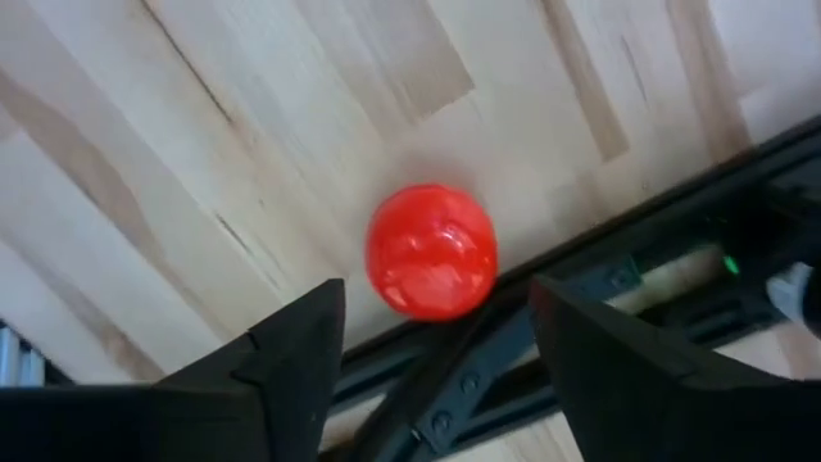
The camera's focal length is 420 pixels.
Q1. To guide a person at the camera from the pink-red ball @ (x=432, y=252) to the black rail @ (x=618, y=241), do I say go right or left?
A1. right

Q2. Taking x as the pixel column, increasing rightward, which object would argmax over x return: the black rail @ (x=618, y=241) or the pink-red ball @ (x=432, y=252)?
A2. the black rail

